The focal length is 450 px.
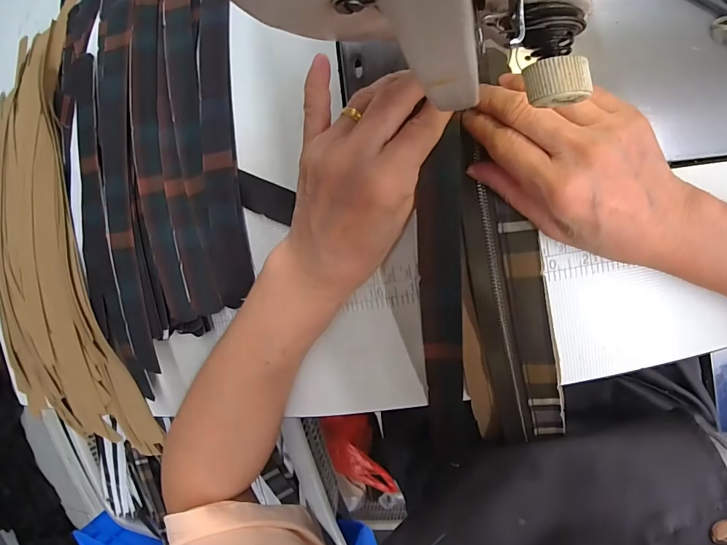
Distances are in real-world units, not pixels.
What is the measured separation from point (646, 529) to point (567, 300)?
140mm

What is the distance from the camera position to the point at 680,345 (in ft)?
0.728

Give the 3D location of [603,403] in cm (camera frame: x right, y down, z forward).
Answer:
(21.4, 12.6, 35.9)

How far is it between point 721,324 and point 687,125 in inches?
5.04

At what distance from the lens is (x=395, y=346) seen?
0.268 m

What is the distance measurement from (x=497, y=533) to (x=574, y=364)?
0.111 meters

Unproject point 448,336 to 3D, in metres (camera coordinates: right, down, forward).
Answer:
(0.046, 0.036, 0.243)

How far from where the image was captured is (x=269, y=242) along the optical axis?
0.915ft

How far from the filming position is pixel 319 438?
548 millimetres

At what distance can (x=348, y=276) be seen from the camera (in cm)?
23.3

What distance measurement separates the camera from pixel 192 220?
0.919ft

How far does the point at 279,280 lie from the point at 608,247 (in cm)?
16.9

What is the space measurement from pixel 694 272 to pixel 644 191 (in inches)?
2.15

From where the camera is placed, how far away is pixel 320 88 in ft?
0.694

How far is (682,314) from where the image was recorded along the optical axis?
21.9cm

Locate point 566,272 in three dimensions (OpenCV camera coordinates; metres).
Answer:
(0.114, 0.001, 0.235)

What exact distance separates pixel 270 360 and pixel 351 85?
0.531ft

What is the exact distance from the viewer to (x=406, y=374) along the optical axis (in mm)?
270
